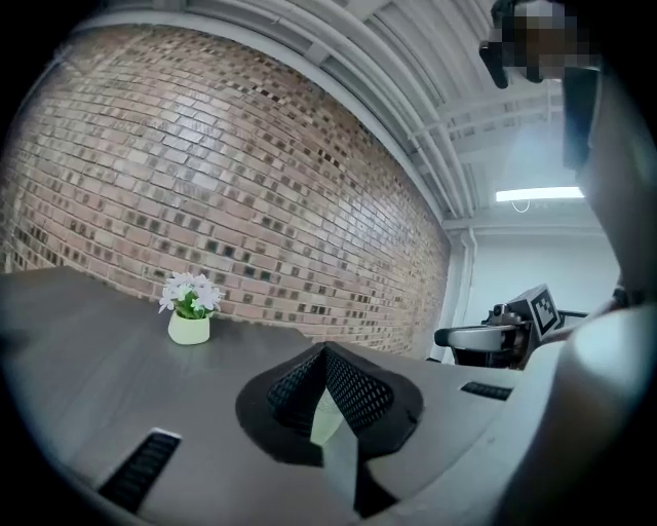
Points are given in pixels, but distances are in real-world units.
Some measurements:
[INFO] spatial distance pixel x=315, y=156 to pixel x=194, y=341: 104.1 cm
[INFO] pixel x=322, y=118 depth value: 83.6 cm
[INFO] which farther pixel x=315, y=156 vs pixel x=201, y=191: pixel x=315, y=156
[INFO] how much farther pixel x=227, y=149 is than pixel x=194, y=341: 21.1 cm
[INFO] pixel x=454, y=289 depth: 253.3 cm
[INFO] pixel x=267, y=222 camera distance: 69.8 cm
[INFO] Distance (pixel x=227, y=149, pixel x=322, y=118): 68.6 cm
